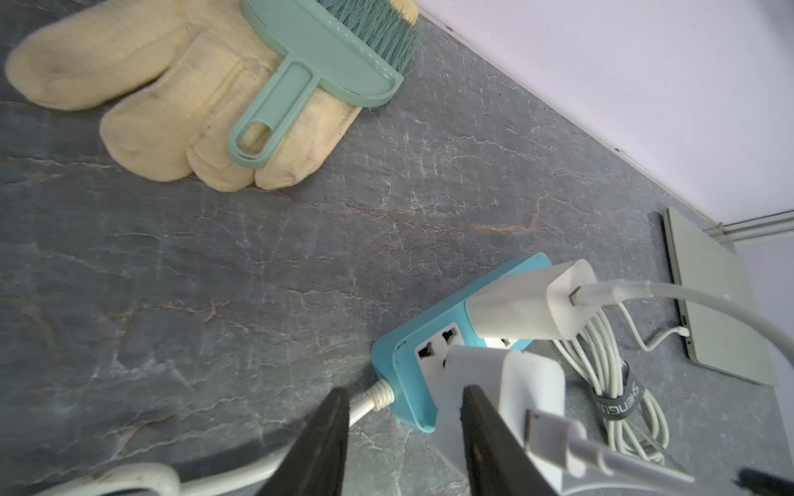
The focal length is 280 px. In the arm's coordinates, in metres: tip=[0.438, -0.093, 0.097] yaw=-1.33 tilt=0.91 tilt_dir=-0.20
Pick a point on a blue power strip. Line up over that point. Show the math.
Blue power strip: at (395, 362)
Spot straight below the gripper: (333, 379)
Offset right in the picture ≈ 0.025 m
Offset up in the picture ≈ 0.008 m
Picture right, in the arm's axes = (cos(yaw), sin(yaw)) = (cos(-1.33), sin(-1.33)) = (0.238, -0.971)
Picture up, in the arm's axes = (-sin(yaw), cos(yaw)) = (0.971, 0.238)
Move = offset right × picture right + offset up × picture up = 0.025 × (0.238, -0.971) + 0.008 × (0.971, 0.238) = (0.014, -0.022) m
Goal = tip + move = (0.438, -0.093) + (0.014, -0.022) = (0.452, -0.115) m
Length of the move = √(0.014² + (-0.022)²) = 0.026 m
Lined up already (within 0.02 m)? 0.026 ≥ 0.02, so no
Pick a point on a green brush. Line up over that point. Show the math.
Green brush: at (345, 45)
Spot straight below the gripper: (333, 379)
Offset right in the picture ≈ -0.013 m (measured in the arm's xy plane; from this camera angle, the point appears right of the landing spot)
Offset up in the picture ≈ 0.212 m
Picture right, in the arm's axes = (cos(yaw), sin(yaw)) = (cos(-1.33), sin(-1.33)) = (0.238, -0.971)
Picture up, in the arm's axes = (-sin(yaw), cos(yaw)) = (0.971, 0.238)
Move = offset right × picture right + offset up × picture up = -0.013 × (0.238, -0.971) + 0.212 × (0.971, 0.238) = (0.203, 0.063) m
Goal = tip + move = (0.438, -0.093) + (0.203, 0.063) = (0.641, -0.030) m
Length of the move = √(0.203² + 0.063²) = 0.213 m
Lined up already (within 0.02 m)? 0.213 ≥ 0.02, so no
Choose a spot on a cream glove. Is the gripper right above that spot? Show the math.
Cream glove: at (87, 59)
Spot straight below the gripper: (333, 379)
Offset right in the picture ≈ -0.134 m
Offset up in the picture ≈ 0.140 m
Picture right, in the arm's axes = (cos(yaw), sin(yaw)) = (cos(-1.33), sin(-1.33)) = (0.238, -0.971)
Picture up, in the arm's axes = (-sin(yaw), cos(yaw)) = (0.971, 0.238)
Move = offset right × picture right + offset up × picture up = -0.134 × (0.238, -0.971) + 0.140 × (0.971, 0.238) = (0.104, 0.163) m
Goal = tip + move = (0.438, -0.093) + (0.104, 0.163) = (0.542, 0.070) m
Length of the move = √(0.104² + 0.163²) = 0.193 m
Lined up (within 0.02 m)? 0.193 ≥ 0.02, so no
